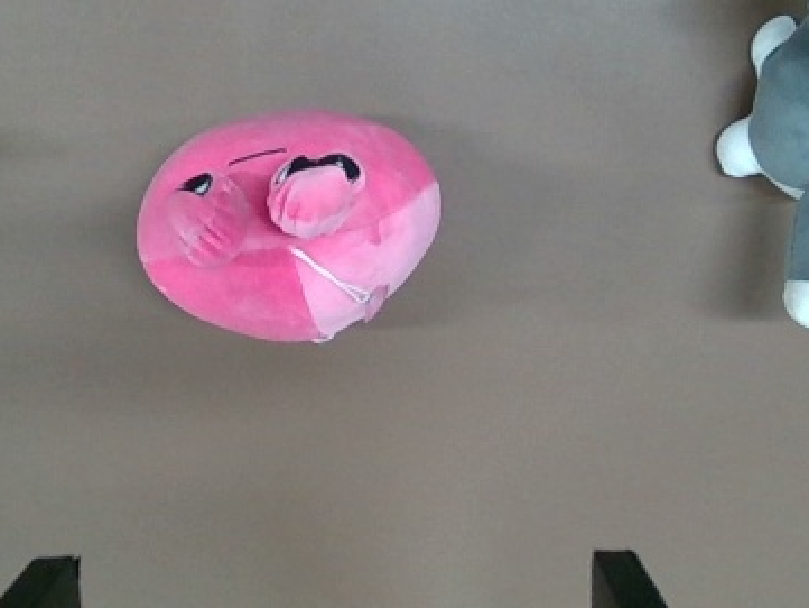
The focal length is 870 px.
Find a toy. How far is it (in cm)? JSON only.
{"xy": [287, 220], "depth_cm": 44.1}
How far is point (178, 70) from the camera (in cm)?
61.3
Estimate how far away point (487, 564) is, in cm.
69.4
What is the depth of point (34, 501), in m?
0.69
